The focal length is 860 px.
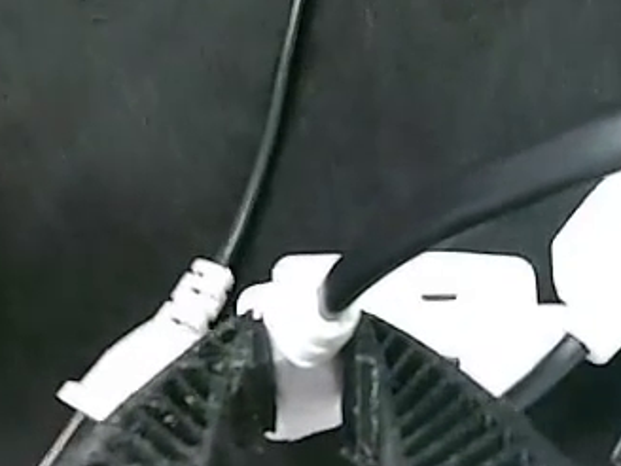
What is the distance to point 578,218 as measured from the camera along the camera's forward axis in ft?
0.511

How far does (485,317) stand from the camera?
143mm

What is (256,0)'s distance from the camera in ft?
0.638

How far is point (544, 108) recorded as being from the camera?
0.582ft

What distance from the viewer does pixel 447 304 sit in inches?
5.75

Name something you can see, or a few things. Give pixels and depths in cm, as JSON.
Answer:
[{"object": "white plug", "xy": [303, 362], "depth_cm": 13.1}]

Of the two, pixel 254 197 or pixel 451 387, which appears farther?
pixel 254 197

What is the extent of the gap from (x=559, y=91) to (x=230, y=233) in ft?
0.246

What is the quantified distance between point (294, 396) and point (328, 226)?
0.050 meters

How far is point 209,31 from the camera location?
0.194m

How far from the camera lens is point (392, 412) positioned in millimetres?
112

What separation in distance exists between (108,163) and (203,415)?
0.308ft

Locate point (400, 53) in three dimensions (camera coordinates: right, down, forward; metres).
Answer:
(0.020, -0.039, 0.186)

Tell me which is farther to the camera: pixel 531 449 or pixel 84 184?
pixel 84 184

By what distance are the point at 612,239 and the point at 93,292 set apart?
104 mm

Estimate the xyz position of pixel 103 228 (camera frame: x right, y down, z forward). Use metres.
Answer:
(-0.043, -0.001, 0.185)

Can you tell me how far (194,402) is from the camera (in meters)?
0.111

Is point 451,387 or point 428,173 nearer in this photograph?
point 451,387
